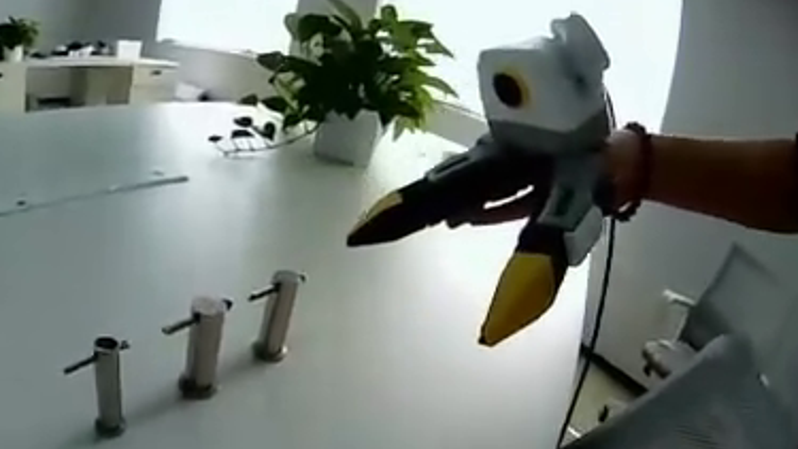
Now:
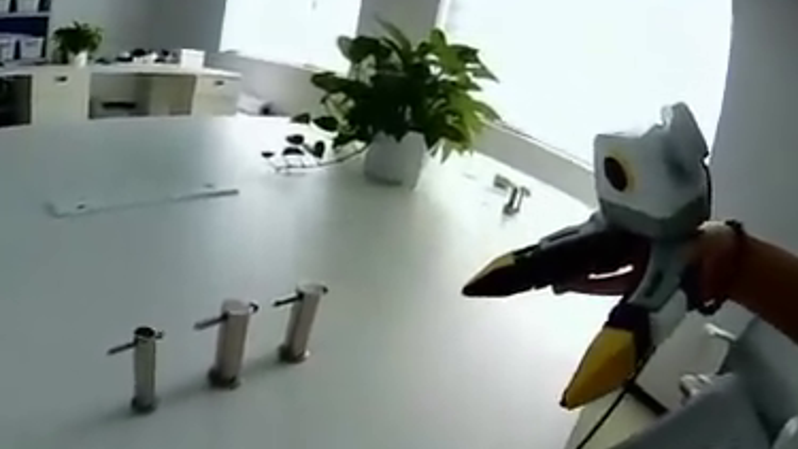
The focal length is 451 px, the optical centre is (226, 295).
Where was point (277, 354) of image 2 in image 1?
[251, 353]
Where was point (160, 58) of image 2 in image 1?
[96, 50]
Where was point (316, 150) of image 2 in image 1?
[265, 131]
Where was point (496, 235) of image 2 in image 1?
hidden
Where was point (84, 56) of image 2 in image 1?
[19, 51]
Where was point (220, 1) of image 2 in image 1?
out of view
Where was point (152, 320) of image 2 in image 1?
[112, 328]
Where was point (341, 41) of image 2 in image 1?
[289, 19]
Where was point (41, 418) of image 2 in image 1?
out of view
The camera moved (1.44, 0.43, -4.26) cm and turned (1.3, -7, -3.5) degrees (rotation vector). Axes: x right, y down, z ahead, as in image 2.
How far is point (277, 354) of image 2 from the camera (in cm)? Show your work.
In image 1: (251, 353)
Lens distortion: small
Without the rotation = (251, 353) rotated by (-1.3, 7, 3.5) degrees = (303, 367)
Shift in x = 303 − 277 = 26 px
Pixels from centre = 303 − 226 = 77 px
Depth = (focal length × move right − pixels from centre × move ahead) / shift = (451 × 1.44 − 77 × (-4.26)) / 26 = (649.44 − (-328.02)) / 26 = 977.46 / 26 = 37.6 cm
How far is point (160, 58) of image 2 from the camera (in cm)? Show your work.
In image 1: (96, 50)
Lens distortion: too large to triangulate
Estimated depth ≈ 366.3 cm
